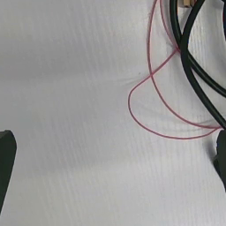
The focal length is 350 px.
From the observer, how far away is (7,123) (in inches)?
10.40

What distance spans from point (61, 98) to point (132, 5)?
0.09 metres

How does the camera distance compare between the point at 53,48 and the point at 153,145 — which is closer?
the point at 53,48

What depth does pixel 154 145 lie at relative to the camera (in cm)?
27.1

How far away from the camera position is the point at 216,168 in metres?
0.28

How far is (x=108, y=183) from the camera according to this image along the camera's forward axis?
279 millimetres

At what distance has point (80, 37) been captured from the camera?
0.816 feet

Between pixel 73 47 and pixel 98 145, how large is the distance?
0.08 metres

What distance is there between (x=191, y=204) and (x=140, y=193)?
44 millimetres

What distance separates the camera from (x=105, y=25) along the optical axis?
24.7cm

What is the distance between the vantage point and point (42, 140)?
26.8 cm

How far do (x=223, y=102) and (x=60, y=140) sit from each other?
0.13 meters

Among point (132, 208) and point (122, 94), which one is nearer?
point (122, 94)

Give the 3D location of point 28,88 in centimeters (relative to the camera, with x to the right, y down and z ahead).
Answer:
(-6.6, -1.8, 25.8)

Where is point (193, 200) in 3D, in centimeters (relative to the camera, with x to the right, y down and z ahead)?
(6.5, 7.3, 28.4)

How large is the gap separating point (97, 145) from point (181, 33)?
0.353ft

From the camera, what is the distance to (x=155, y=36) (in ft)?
0.82

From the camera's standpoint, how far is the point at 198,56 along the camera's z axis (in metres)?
0.25

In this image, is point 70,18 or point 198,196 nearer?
point 70,18

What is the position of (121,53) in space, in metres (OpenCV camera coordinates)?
(0.004, -0.044, 0.252)

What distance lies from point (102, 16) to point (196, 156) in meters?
0.13
